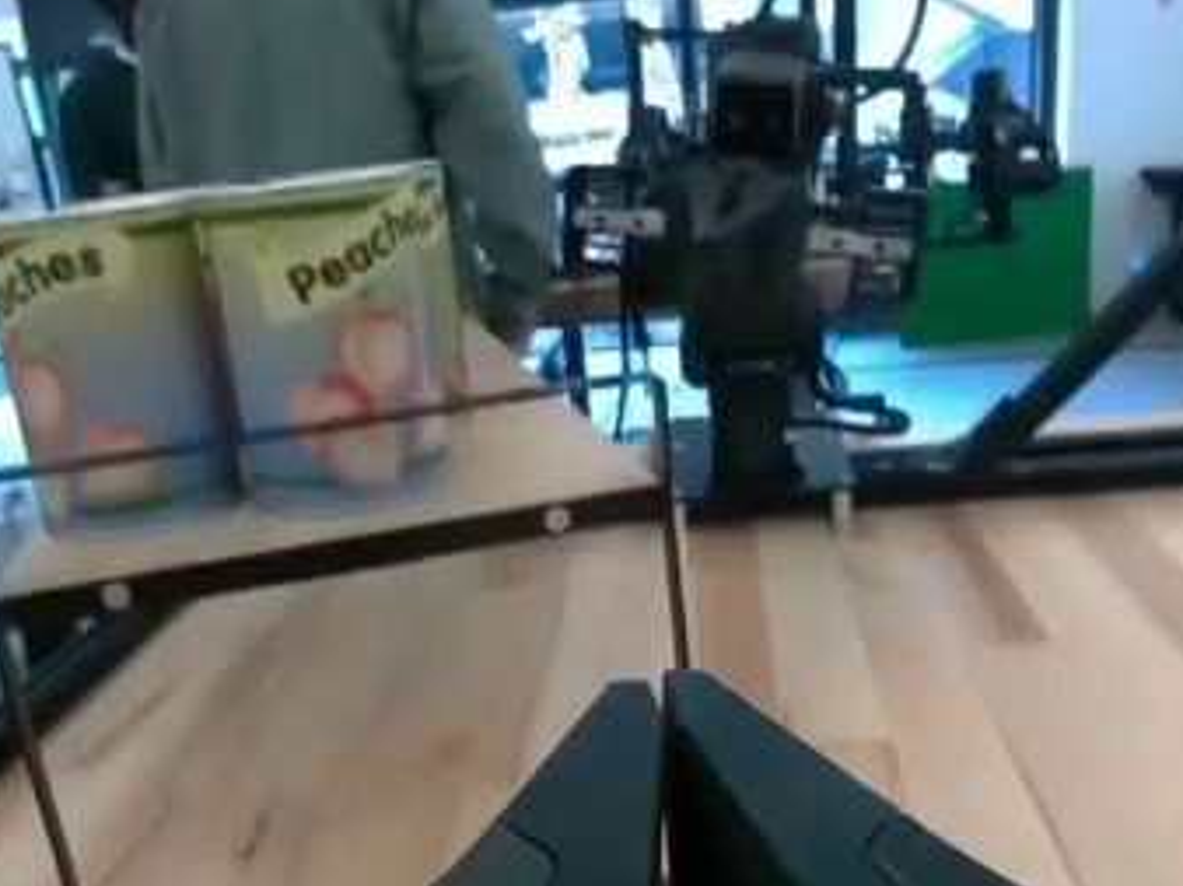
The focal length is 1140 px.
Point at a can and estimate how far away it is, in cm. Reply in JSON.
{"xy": [96, 285], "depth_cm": 33.1}
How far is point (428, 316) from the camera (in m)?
0.355
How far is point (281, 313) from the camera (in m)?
0.332
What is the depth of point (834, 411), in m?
0.770
